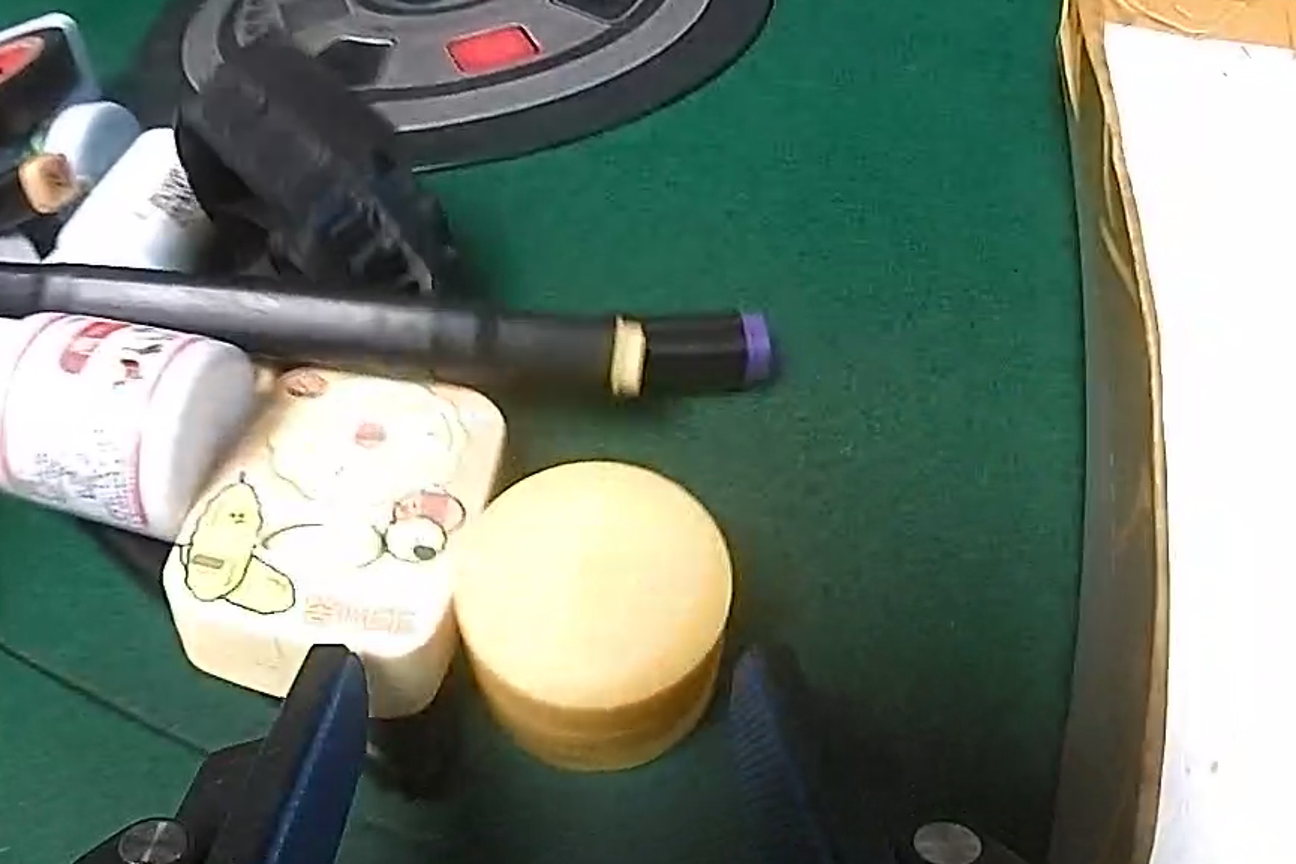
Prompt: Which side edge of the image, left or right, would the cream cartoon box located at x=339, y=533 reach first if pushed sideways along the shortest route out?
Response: Left.

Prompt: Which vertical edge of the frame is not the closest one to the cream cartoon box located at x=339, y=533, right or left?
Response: Right.

